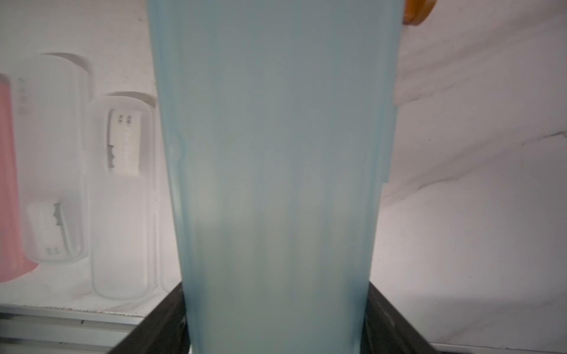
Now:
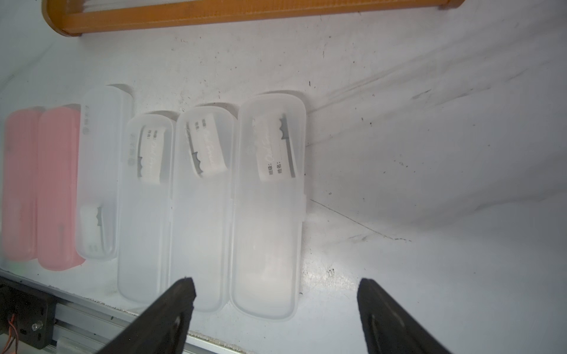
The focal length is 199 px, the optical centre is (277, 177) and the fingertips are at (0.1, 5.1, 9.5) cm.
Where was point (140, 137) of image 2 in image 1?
[108, 123]
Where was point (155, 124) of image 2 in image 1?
[127, 108]
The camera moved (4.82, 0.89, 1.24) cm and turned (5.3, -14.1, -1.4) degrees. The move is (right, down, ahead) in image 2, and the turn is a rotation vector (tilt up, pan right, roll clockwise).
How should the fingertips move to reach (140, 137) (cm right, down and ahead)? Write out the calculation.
In image 1: (108, 123)
Lens distortion: small
With the camera's turn undone = (108, 123) rotated by (-5.3, 14.1, 1.4) degrees = (182, 146)
Parallax in x = 182 − 140 = 42 px
Pixels from centre = 182 − 277 = -95 px
Depth = (focal length × move right − pixels from centre × move ahead) ÷ parallax = (199 × 4.82 − (-95) × 1.24) ÷ 42 = (959.18 − (-117.8)) ÷ 42 = 1076.98 ÷ 42 = 25.6 cm
Right of the camera ≈ -17.7 cm
Down from the camera ≈ -4.7 cm
From the fingertips = (right, down, depth) − fingertips = (-17.7, -4.7, 25.6) − (0.1, 5.1, 9.5) = (-17.8, -9.8, 16.1) cm
Is that point where the fingertips would close? no
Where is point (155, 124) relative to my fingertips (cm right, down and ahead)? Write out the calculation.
In image 1: (127, 108)
Lens distortion: small
With the camera's turn undone = (127, 108) rotated by (-5.3, 14.1, 1.4) degrees = (197, 133)
Parallax in x = 197 − 155 = 42 px
Pixels from centre = 197 − 277 = -80 px
Depth = (focal length × move right − pixels from centre × move ahead) ÷ parallax = (199 × 4.82 − (-80) × 1.24) ÷ 42 = (959.18 − (-99.2)) ÷ 42 = 1058.38 ÷ 42 = 25.2 cm
Right of the camera ≈ -15.5 cm
Down from the camera ≈ -6.2 cm
From the fingertips = (right, down, depth) − fingertips = (-15.5, -6.2, 25.2) − (0.1, 5.1, 9.5) = (-15.6, -11.3, 15.7) cm
Is that point where the fingertips would close? no
